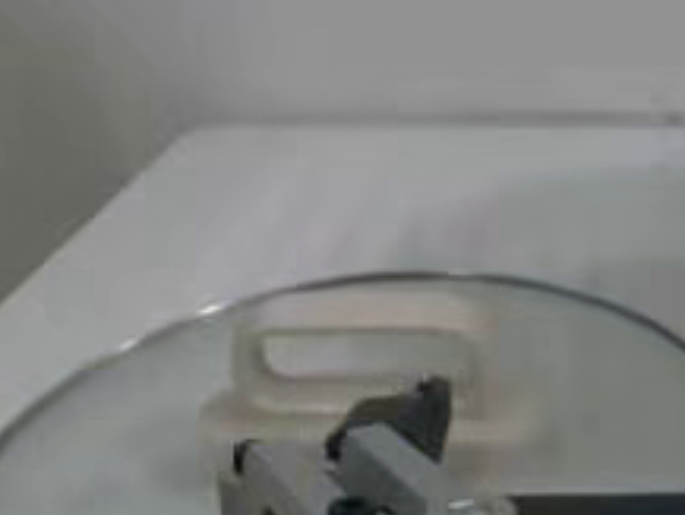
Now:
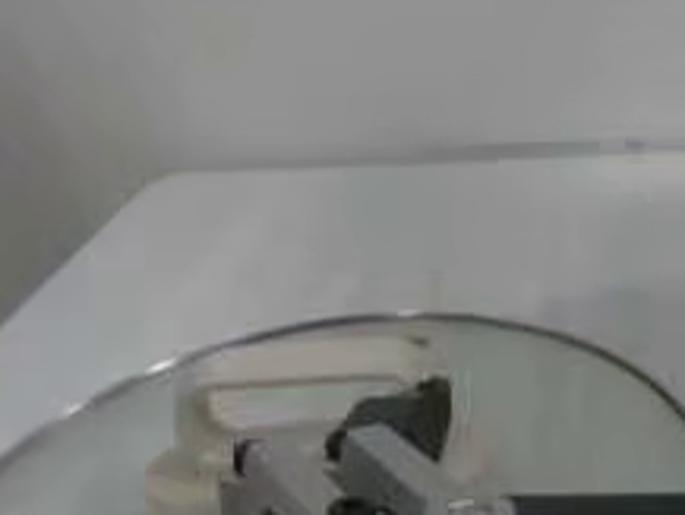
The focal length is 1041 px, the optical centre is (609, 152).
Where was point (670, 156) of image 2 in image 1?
out of view
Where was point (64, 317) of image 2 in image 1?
[105, 260]
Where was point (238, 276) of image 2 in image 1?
[277, 228]
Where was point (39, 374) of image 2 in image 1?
[81, 314]
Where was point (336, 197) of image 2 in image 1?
[373, 156]
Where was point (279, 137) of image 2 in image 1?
[317, 94]
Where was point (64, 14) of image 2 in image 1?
out of view
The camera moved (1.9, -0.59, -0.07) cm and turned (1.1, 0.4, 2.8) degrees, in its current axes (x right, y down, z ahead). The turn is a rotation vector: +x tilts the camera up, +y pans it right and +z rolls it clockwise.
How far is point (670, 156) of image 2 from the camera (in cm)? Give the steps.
Match in image 1: out of view, so can't triangulate
Depth by eye ≈ 70.3 cm
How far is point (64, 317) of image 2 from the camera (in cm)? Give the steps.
Match in image 1: (105, 260)
Lens distortion: small
Corrected for the turn = (105, 260) rotated by (-1.1, -0.4, -2.8) degrees = (101, 305)
Shift in x = 101 - 64 = 37 px
Pixels from centre = 101 - 609 = -508 px
Depth = (focal length * move right - pixels from centre * move ahead) / shift = (1041 * 1.9 - (-508) * (-0.07)) / 37 = (1977.9 - 35.56) / 37 = 1942.34 / 37 = 52.5 cm
